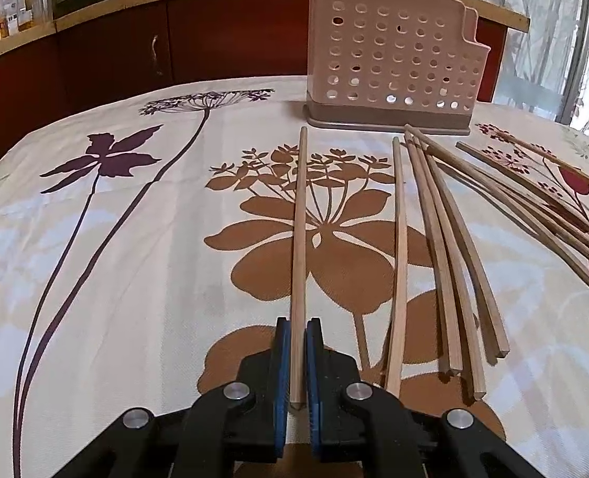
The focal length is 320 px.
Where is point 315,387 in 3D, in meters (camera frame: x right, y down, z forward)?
(0.006, 0.041, 0.082)

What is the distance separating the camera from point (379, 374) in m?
0.118

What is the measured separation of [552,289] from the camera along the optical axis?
0.483 ft

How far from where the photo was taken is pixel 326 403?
73 millimetres

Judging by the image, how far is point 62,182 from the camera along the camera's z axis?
22.5 cm

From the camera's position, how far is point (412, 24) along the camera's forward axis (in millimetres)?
220

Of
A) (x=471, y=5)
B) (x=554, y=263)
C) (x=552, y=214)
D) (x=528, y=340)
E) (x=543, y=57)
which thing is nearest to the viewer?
(x=528, y=340)

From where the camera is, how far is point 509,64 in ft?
3.558

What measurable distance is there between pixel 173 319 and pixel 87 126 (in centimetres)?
32.6

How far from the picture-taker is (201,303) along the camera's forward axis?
14.2 centimetres

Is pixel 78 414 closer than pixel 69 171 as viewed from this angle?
Yes

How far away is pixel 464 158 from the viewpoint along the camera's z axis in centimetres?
26.2

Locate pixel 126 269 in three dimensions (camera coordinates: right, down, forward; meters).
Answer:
(-0.090, 0.016, 0.156)

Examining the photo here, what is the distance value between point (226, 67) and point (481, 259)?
64.5cm

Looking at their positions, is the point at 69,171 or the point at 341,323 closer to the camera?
the point at 341,323

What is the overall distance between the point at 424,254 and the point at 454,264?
18mm

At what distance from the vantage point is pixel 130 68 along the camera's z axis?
62.5cm

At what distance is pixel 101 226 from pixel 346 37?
0.782 feet

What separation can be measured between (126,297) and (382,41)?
27.1cm

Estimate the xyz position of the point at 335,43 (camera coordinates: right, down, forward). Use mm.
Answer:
(34, -166, 236)

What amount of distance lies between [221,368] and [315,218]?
104 millimetres

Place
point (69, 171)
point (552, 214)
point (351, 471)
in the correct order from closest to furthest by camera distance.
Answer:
point (351, 471) < point (552, 214) < point (69, 171)

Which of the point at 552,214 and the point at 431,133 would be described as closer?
the point at 552,214
